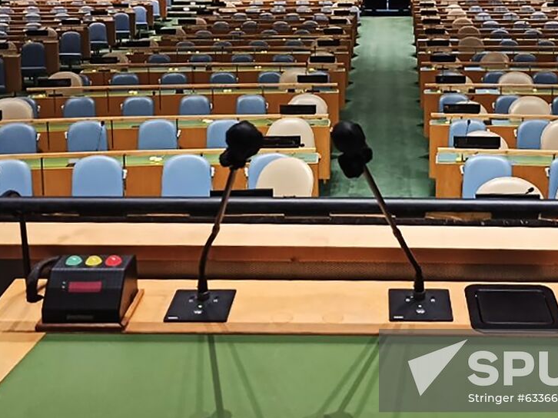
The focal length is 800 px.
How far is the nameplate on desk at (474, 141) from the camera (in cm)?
520.7
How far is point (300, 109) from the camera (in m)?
5.988
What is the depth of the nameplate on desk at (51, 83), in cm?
722.7
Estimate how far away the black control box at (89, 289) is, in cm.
159.4
